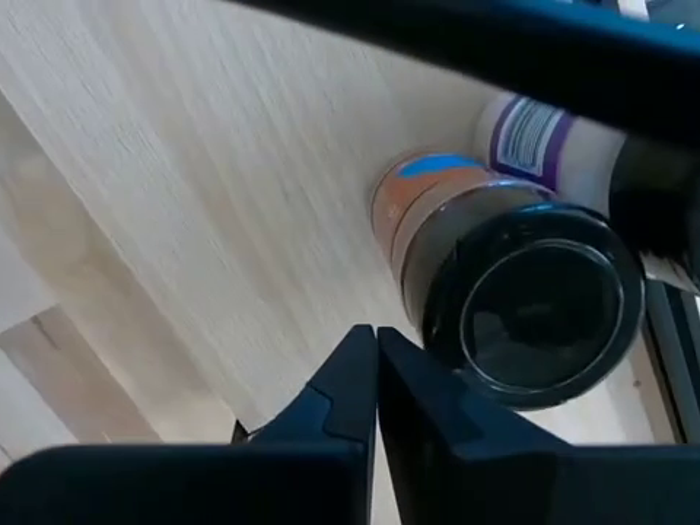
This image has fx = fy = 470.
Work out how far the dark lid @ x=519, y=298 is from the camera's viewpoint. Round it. Approx. 9 cm.
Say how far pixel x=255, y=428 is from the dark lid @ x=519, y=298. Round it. Approx. 16 cm.
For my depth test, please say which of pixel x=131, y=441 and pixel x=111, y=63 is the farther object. Pixel x=131, y=441.
